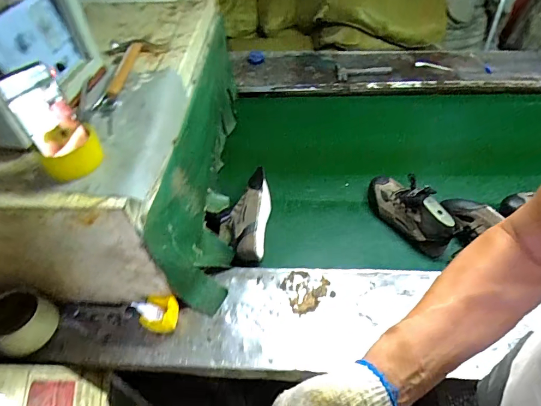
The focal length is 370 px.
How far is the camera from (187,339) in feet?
2.593

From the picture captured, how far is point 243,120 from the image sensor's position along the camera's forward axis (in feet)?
4.357

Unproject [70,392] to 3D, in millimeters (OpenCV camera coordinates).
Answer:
(-403, 382, 755)

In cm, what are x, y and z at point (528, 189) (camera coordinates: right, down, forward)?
(70.0, -3.8, 101.6)

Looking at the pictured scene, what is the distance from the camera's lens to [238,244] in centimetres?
91.4

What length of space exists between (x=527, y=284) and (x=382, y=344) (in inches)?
6.75

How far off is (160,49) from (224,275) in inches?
21.78

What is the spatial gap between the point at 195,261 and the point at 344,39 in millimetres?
1593

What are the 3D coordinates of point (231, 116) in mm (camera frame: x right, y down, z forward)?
(-135, -299, 1293)

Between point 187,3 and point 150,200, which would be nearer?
point 150,200

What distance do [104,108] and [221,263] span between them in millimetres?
421

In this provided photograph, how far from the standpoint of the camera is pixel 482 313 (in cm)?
38.1

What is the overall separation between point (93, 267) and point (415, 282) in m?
0.675

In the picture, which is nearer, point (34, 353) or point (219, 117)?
point (34, 353)

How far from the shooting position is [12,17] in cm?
66.7

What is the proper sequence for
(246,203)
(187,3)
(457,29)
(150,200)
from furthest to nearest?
(457,29) → (187,3) → (246,203) → (150,200)

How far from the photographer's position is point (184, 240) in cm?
79.3

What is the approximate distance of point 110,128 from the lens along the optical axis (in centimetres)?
72.1

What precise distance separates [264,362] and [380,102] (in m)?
0.998

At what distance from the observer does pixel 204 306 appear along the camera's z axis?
821 millimetres

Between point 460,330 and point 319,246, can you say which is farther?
point 319,246

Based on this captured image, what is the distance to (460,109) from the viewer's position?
133.1cm

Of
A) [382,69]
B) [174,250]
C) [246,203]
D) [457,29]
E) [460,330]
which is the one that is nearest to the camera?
[460,330]
